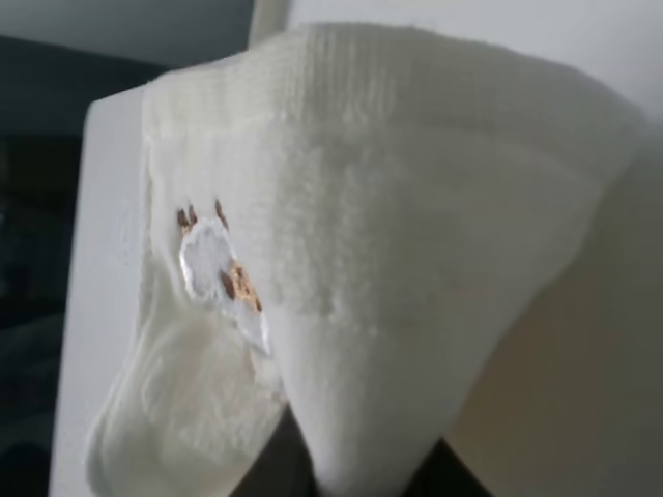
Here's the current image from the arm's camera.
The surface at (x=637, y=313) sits 6 in from the camera.
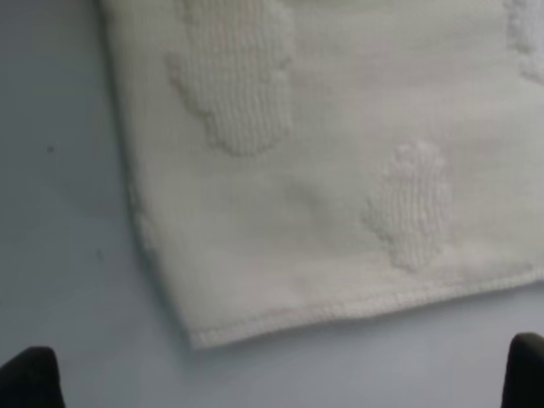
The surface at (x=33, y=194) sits 6 in from the camera.
